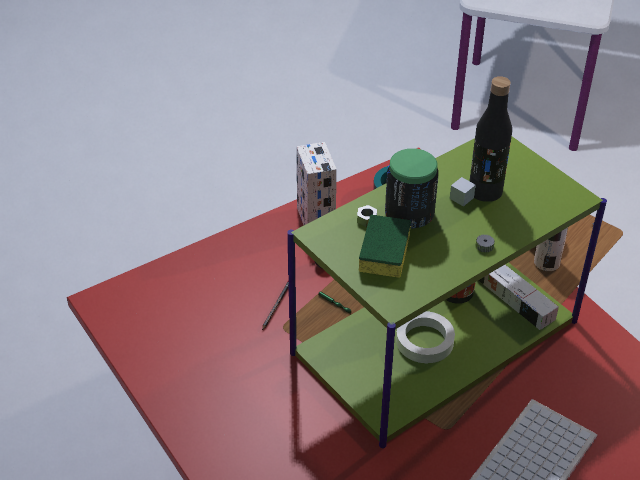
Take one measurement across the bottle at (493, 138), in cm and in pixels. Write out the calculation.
Actual size ≈ 5.8 cm
Edges: (475, 136), (510, 141)
Apparent size = √((510 - 475)² + (141 - 136)²) = 35 px
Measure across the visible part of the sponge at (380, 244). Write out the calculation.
Actual size ≈ 7.0 cm
Edges: (363, 241), (405, 250)
Apparent size = √((405 - 363)² + (250 - 241)²) = 43 px
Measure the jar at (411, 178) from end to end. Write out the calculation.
Actual size ≈ 11.8 cm
Edges: (409, 219), (414, 148)
Apparent size = √((414 - 409)² + (219 - 148)²) = 71 px
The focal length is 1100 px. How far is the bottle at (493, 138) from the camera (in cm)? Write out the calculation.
Depth = focal length · actual size / apparent size = 1100 · 5.8 / 35 = 182.3 cm
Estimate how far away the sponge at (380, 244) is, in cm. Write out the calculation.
Depth = focal length · actual size / apparent size = 1100 · 7.0 / 43 = 179.1 cm
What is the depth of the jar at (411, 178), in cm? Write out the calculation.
Depth = focal length · actual size / apparent size = 1100 · 11.8 / 71 = 182.8 cm
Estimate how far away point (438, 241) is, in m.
1.830
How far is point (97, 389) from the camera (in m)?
2.774
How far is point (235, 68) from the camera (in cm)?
379.2
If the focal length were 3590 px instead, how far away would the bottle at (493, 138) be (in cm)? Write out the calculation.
Depth = focal length · actual size / apparent size = 3590 · 5.8 / 35 = 594.9 cm
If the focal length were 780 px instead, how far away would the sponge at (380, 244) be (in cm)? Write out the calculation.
Depth = focal length · actual size / apparent size = 780 · 7.0 / 43 = 127.0 cm
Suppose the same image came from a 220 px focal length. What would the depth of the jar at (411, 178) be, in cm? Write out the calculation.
Depth = focal length · actual size / apparent size = 220 · 11.8 / 71 = 36.6 cm
